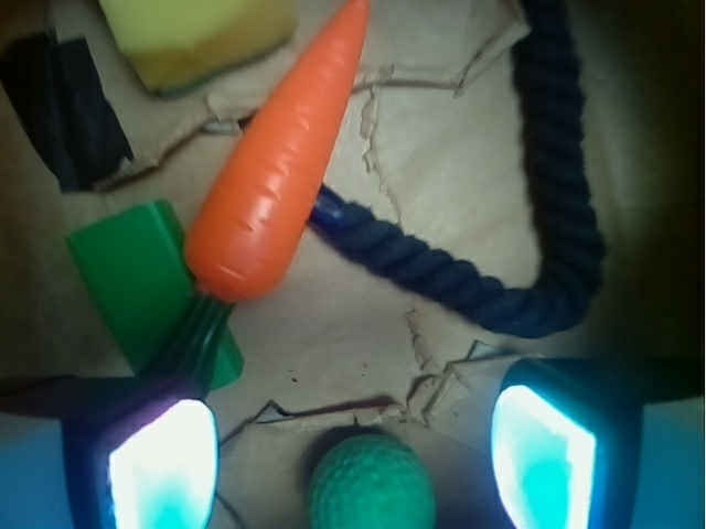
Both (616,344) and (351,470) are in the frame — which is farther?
(616,344)

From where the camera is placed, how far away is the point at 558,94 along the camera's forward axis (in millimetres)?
118

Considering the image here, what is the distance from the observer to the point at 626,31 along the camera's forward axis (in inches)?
4.44

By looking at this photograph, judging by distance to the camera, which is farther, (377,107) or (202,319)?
(377,107)

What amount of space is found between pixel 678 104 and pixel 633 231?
48 millimetres

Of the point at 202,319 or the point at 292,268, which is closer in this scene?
the point at 202,319

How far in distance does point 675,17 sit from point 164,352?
0.640ft

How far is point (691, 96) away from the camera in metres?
0.109

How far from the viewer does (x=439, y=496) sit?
0.139 meters

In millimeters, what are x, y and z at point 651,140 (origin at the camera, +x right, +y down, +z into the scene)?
(114, -47, 120)

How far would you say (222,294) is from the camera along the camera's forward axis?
95 mm

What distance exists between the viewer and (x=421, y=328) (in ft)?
0.436

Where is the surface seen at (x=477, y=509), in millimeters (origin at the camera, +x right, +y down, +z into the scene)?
(57, 97, 140)

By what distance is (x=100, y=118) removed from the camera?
0.361 ft

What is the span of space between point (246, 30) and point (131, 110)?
4.6 cm

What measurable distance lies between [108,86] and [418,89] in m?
0.102

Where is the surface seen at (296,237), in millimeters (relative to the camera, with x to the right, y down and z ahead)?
(-11, -9, 98)

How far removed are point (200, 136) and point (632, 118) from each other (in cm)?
15.1

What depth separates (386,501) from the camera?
0.100 m

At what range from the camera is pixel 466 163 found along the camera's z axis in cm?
12.8

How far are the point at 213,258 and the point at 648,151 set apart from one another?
0.152 metres
